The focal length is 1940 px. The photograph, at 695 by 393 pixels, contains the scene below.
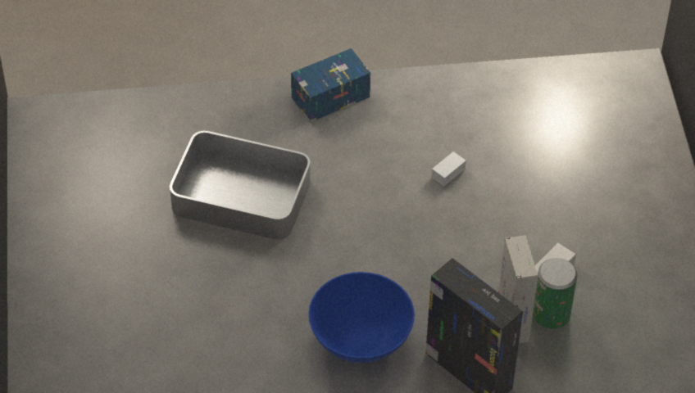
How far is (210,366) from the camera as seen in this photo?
3.270 meters

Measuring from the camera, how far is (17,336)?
330.5cm

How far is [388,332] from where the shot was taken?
331.0 centimetres

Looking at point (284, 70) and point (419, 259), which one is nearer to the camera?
point (419, 259)

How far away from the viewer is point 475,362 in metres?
3.177

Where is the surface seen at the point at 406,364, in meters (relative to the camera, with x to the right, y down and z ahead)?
(0.100, 0.284, 3.276)

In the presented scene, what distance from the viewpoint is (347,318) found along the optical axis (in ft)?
10.922

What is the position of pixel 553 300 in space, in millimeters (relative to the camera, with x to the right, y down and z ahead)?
(346, 175, 3259)

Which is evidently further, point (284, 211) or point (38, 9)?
point (38, 9)

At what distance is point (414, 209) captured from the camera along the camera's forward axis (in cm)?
349.1

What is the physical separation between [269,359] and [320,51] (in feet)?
4.805

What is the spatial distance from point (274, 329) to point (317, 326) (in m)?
0.082

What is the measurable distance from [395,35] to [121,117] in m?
1.172

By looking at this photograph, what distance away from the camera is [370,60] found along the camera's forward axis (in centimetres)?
458.5

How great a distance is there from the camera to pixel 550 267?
10.684 ft

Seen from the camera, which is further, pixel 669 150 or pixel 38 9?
pixel 38 9

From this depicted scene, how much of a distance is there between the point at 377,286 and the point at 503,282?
0.219 metres
